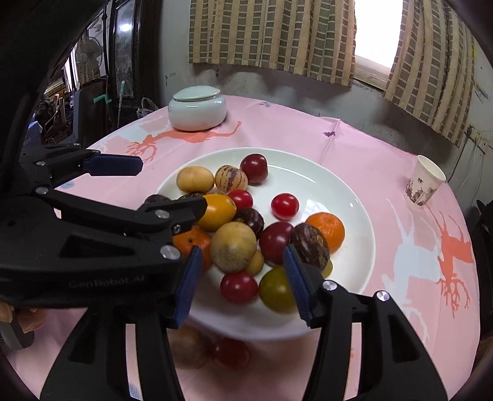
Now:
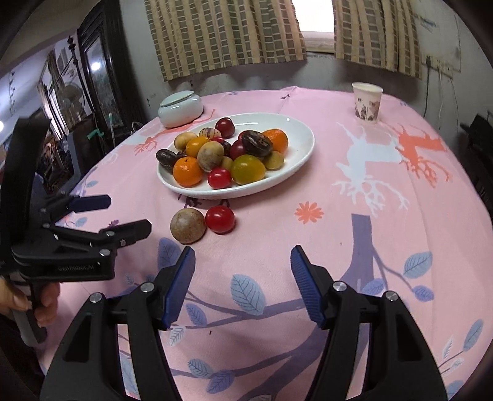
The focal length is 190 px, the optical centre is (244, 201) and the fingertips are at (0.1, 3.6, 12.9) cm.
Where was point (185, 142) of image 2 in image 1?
[193, 186]
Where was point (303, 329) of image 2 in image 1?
out of view
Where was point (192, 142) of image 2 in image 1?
[208, 204]
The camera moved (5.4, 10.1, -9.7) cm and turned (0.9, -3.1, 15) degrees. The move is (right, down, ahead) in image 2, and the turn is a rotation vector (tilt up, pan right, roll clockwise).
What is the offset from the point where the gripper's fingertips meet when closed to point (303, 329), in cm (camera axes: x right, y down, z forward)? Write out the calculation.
Match in image 1: out of view, so can't triangulate
Depth by eye ~ 12.3 cm
Right of the camera ~ 4.8 cm
Down from the camera ~ 10.4 cm
Offset = (right, down, depth) - fingertips = (4.8, 10.4, 12.3) - (0.1, 3.6, 12.9) = (4.7, 6.8, -0.6) cm
Is that point where the fingertips would close? no
